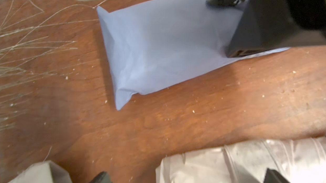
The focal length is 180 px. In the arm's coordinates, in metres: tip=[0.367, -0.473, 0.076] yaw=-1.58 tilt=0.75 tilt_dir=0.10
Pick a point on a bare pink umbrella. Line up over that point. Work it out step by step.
Bare pink umbrella: at (254, 182)
Spot straight below the gripper: (192, 170)
Gap right in the picture ≈ 0.038 m
Gap up in the picture ≈ -0.007 m
Picture right, in the arm's axes = (cos(yaw), sin(yaw)) = (cos(-1.58), sin(-1.58)) = (-0.009, -1.000)
Picture up, in the arm's axes = (-sin(yaw), cos(yaw)) = (1.000, -0.009)
Move = gap right * picture right + gap up * picture up = 0.038 * (-0.009, -1.000) + (-0.007) * (1.000, -0.009) = (-0.007, -0.038) m
Target = tip + move = (0.367, -0.473) + (-0.007, -0.038) = (0.360, -0.511) m
Distance to move = sqrt((-0.007)^2 + (-0.038)^2) = 0.039 m
Lined up before the move (within 0.02 m)? 0.039 >= 0.02, so no
